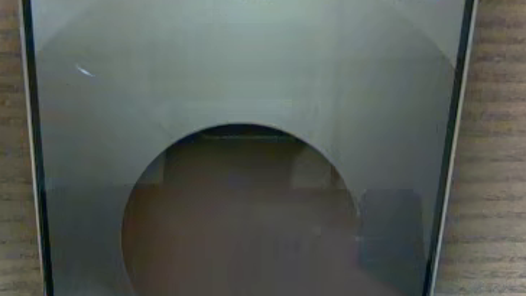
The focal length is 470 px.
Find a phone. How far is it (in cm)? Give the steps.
Pixel: (246, 81)
Edges: (38, 218), (442, 218)
Size in pixels = 442 − 38 = 404 px
True size ≈ 7.7 cm
Distance = focal length × true size / size in pixels = 470 × 7.7 / 404 = 9.0 cm
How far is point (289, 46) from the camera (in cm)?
8.1
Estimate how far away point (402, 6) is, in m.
0.080
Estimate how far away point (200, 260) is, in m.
0.092
